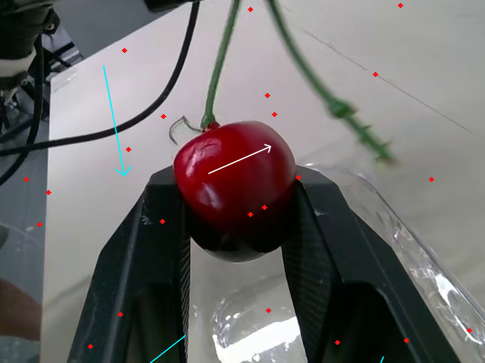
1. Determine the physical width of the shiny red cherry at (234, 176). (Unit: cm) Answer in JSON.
{"answer_cm": 2.4}
